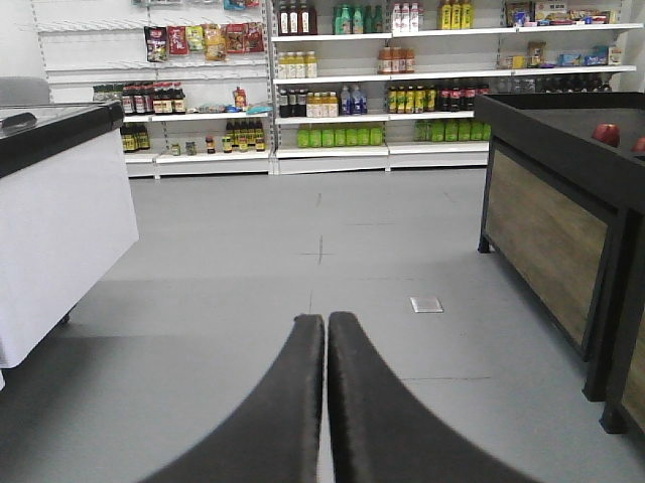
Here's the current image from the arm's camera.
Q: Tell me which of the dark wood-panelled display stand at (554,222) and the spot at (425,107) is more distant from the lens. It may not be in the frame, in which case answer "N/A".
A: the spot at (425,107)
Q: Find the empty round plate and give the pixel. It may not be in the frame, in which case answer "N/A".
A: N/A
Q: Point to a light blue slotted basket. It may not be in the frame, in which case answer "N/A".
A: N/A
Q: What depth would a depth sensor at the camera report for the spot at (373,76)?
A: 3.83 meters
